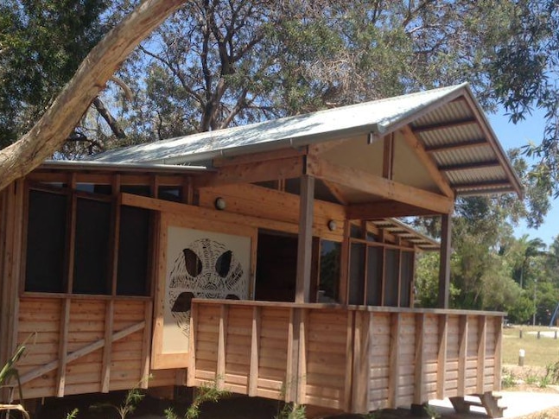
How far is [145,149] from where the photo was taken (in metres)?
12.6

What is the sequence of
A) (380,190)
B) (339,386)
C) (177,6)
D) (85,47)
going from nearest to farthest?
(177,6) < (339,386) < (380,190) < (85,47)

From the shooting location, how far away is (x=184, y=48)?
68.2ft

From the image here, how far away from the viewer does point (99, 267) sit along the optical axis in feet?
28.9

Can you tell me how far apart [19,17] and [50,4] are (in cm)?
65

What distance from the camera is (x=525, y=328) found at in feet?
174

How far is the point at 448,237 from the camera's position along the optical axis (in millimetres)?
11485

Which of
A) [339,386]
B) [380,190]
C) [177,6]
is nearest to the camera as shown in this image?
[177,6]

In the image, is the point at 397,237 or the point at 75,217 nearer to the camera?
the point at 75,217

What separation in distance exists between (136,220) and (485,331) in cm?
509

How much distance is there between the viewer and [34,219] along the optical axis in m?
8.15

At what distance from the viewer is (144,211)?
30.6ft

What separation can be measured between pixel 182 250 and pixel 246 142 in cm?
179

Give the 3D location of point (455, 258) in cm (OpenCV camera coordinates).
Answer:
(839, 234, 3361)

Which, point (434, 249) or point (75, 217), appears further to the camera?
point (434, 249)

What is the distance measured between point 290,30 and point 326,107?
2.18 m

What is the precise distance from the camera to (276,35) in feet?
57.2

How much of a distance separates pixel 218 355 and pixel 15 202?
3.06 meters

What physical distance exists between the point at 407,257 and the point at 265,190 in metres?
5.17

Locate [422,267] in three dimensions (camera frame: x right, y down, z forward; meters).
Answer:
(7.35, 2.97, 36.21)

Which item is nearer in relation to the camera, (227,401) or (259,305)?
(259,305)

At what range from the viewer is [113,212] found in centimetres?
893

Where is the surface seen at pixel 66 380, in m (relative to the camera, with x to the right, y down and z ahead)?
(-2.50, 2.00, 8.30)
